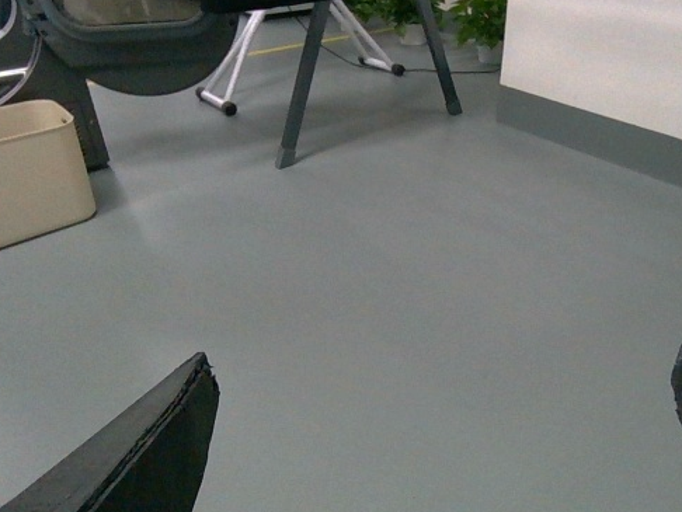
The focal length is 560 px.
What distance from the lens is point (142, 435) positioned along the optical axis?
79 mm

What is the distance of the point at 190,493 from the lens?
92mm

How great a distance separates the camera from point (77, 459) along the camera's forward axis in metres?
0.077

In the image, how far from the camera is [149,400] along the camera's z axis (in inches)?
3.43

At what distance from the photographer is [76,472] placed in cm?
7.4
